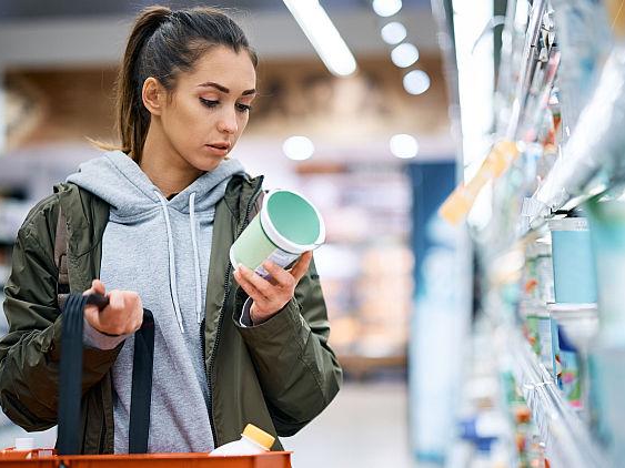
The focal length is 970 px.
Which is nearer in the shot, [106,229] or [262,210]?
[262,210]

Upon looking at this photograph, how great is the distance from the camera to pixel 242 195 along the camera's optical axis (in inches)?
67.7

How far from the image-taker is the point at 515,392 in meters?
3.10

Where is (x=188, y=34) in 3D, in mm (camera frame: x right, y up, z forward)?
(-216, 346, 1680)

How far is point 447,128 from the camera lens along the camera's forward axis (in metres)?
9.41

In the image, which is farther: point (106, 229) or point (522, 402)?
point (522, 402)

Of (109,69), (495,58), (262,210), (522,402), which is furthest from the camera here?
(109,69)

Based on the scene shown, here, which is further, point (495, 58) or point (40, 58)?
point (40, 58)

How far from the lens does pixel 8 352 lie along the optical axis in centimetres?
162

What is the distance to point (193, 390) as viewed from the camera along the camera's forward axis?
158 centimetres

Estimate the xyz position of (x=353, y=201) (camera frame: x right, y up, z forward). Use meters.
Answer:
(0.59, 0.47, 14.05)

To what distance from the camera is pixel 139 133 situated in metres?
1.85

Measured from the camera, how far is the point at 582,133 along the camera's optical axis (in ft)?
2.86

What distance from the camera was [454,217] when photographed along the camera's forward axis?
2023 millimetres

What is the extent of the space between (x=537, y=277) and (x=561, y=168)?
1.07m

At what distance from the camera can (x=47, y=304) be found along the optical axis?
1630 mm

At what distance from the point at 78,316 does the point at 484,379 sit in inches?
194

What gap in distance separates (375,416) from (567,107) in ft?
30.5

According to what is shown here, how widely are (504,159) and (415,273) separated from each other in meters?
6.22

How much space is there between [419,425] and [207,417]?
6.05 m

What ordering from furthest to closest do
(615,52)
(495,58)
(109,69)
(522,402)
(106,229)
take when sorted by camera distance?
(109,69), (495,58), (522,402), (106,229), (615,52)

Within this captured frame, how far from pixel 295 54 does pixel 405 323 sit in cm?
510

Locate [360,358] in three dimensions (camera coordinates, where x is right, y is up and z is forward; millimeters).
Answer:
(653, -1713, 13344)
